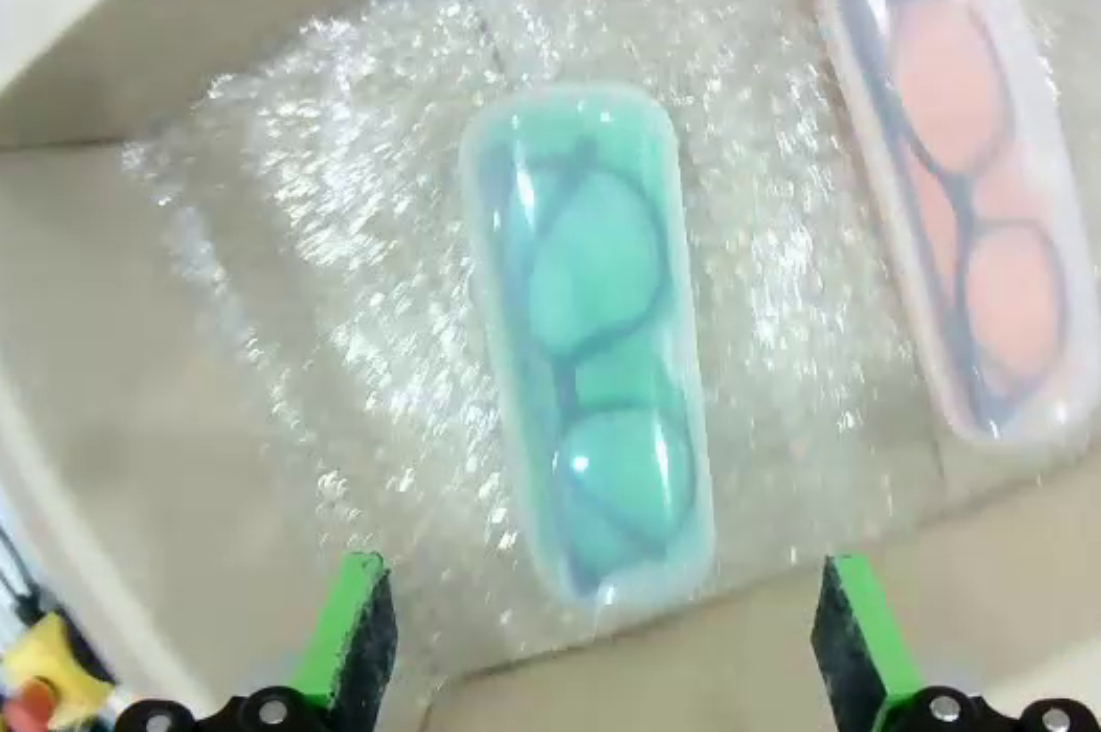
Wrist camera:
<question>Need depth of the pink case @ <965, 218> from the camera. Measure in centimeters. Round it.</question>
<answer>Roughly 20 centimeters from the viewpoint.</answer>
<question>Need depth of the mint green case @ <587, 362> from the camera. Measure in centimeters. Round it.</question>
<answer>Roughly 22 centimeters from the viewpoint.</answer>
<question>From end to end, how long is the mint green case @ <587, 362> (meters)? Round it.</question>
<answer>Around 0.17 meters, longest side.</answer>
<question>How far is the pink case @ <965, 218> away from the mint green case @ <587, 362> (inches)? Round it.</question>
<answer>Somewhere around 5 inches.</answer>
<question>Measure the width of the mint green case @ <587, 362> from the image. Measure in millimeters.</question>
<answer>Probably around 61 millimeters.</answer>
